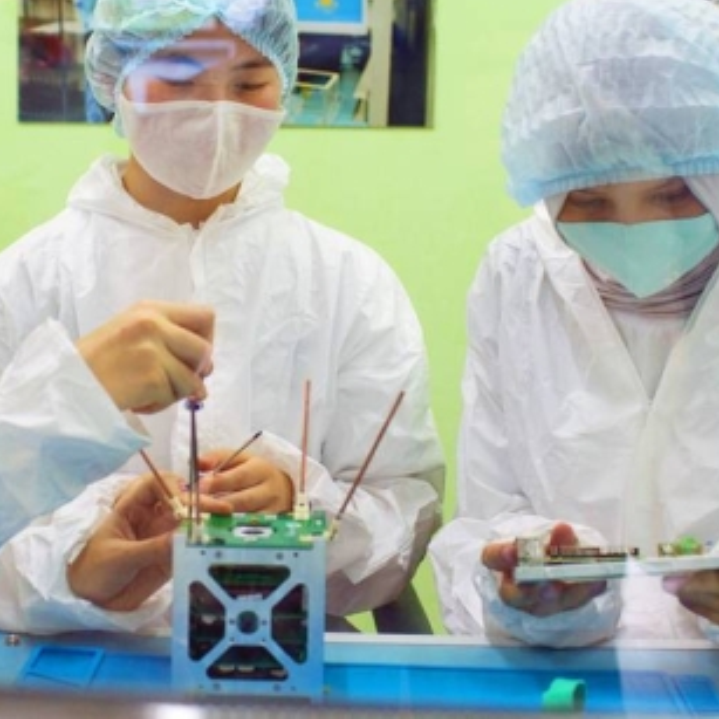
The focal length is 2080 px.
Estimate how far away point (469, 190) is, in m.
1.840
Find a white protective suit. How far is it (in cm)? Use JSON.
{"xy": [251, 382], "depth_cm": 169.5}
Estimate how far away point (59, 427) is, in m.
1.471
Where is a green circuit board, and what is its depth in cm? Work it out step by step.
Position in the image: (263, 530)
Edges: (202, 530), (326, 530)
Span in the image = 326 - 202 = 124 px
True span ≈ 9.3 cm
Distance = focal length · true span / span in the image = 2080 · 9.3 / 124 = 156.0 cm
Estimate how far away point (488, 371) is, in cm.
186.0
